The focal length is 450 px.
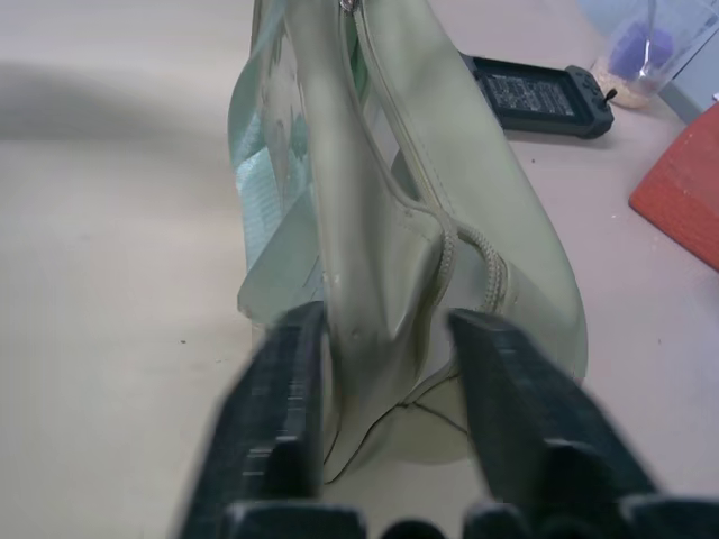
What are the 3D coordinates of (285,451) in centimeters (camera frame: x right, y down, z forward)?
(-0.9, 2.4, 5.9)

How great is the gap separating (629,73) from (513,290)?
0.57 metres

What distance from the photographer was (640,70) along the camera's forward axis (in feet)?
1.75

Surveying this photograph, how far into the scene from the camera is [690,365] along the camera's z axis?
0.33 meters

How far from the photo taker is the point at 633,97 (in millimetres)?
537

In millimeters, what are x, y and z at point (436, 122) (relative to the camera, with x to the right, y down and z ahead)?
(26, -47, 143)

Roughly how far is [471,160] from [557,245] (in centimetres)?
3.6

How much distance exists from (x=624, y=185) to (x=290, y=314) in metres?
0.46

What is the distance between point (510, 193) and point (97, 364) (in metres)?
0.21

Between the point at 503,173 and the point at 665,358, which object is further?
the point at 665,358

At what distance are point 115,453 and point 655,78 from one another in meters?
0.67

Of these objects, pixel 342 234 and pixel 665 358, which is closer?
pixel 342 234

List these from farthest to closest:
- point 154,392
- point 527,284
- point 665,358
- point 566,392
1. point 665,358
2. point 154,392
3. point 527,284
4. point 566,392

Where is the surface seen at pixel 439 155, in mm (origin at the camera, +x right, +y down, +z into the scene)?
(26, -35, 137)

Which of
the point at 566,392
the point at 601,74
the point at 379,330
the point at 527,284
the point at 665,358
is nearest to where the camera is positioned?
the point at 566,392

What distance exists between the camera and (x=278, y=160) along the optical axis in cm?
20.3

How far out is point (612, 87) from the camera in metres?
0.54

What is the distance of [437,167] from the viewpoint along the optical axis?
0.441ft

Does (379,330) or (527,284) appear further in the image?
(527,284)

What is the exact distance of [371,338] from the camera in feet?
0.29

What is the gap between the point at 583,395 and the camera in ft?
0.22

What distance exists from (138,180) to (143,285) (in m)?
0.08

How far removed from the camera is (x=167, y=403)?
0.722 ft
